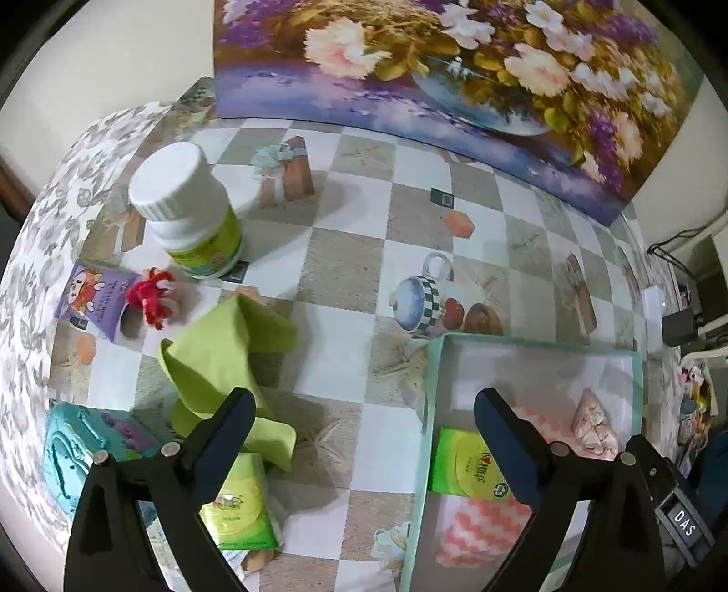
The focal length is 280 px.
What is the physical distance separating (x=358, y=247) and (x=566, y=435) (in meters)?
0.231

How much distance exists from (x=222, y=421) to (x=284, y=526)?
14.6 cm

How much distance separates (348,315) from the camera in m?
0.211

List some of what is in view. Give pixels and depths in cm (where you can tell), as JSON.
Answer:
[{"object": "white-capped bottle", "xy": [187, 210], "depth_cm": 12.7}, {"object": "red fuzzy trinket", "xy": [150, 296], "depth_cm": 16.7}, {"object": "green tissue pack", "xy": [469, 465], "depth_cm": 15.7}, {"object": "flower painting", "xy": [455, 68]}, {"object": "crumpled green cloth", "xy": [223, 355], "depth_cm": 15.5}, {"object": "purple packet", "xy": [96, 296]}]

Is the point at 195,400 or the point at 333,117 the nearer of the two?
the point at 195,400

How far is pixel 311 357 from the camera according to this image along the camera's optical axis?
19.8cm

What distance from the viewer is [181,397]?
138mm

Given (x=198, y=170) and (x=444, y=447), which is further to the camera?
(x=444, y=447)

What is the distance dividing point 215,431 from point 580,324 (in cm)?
33.2

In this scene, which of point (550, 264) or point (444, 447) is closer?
point (444, 447)

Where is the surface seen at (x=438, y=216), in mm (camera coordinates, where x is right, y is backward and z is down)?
(72, -248, -92)

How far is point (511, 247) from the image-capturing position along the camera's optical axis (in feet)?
0.820

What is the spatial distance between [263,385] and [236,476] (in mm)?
71

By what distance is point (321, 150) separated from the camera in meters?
0.255

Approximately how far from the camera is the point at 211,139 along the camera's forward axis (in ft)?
0.811

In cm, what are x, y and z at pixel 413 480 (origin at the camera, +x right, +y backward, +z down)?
(3.9, -18.1, 12.7)

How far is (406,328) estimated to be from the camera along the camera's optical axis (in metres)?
0.214

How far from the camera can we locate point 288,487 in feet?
0.553
